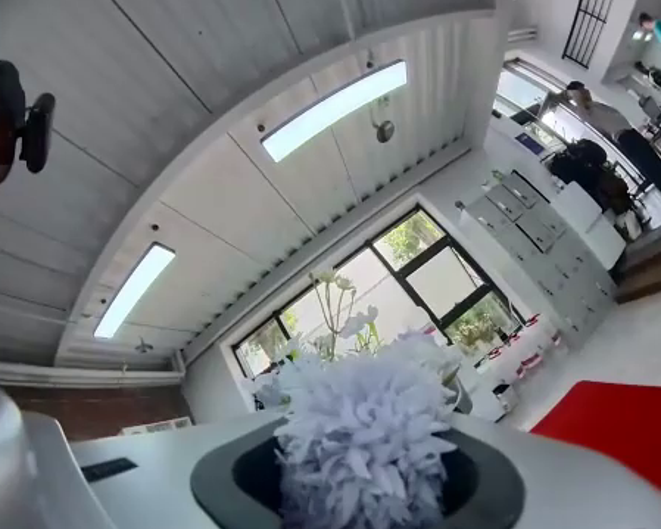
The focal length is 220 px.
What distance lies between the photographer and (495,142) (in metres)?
2.755

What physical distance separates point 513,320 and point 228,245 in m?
3.519

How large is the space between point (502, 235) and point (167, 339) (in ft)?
14.374

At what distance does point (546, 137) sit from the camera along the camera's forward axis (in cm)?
245.3

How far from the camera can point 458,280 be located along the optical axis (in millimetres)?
2647

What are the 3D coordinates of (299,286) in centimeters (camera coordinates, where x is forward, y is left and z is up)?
(315.8, 44.1, -30.7)

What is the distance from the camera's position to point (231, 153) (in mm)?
1652

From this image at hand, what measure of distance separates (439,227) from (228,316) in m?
3.244

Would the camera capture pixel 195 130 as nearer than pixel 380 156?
Yes

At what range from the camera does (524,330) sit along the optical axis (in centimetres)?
167.9

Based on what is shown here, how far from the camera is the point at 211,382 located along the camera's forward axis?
295.5 centimetres

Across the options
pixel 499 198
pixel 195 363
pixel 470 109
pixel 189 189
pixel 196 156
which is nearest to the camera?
pixel 196 156

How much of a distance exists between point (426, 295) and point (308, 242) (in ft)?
5.627

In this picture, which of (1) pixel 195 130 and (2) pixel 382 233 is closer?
(1) pixel 195 130

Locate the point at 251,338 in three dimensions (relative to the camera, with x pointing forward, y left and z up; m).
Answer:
(3.328, 1.269, -1.122)

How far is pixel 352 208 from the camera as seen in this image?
9.774ft

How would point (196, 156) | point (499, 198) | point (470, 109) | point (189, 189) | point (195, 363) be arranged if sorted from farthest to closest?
point (195, 363), point (470, 109), point (499, 198), point (189, 189), point (196, 156)

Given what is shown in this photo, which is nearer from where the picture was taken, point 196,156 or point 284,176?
point 196,156

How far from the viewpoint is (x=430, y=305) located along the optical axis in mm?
2649

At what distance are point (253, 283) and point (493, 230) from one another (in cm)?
299.6

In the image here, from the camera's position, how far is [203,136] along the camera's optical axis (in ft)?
4.184

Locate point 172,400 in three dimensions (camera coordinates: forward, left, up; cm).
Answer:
(278.8, 255.1, -200.1)

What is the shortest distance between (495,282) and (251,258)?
3.019 m
